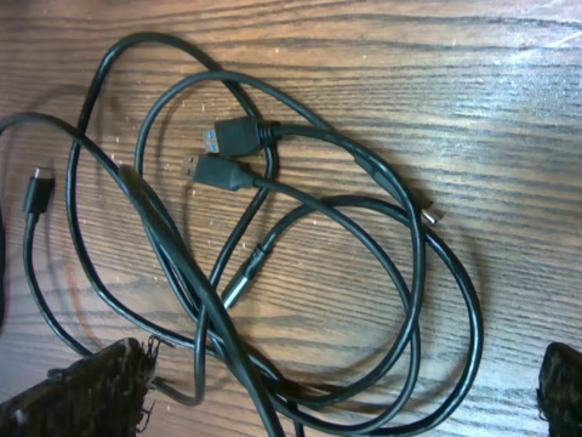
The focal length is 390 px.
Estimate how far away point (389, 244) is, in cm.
16.5
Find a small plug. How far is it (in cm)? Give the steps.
Position in the image: (43, 180)
Opposite edges: (34, 214), (45, 169)
Size in pixels = sqrt((45 - 34)^2 + (214 - 169)^2) = 46 px
Physical size ≈ 2.9 cm
Depth = focal length * physical size / size in pixels = 390 * 2.9 / 46 = 24.6 cm
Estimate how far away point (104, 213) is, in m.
0.23
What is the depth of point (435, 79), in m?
0.15
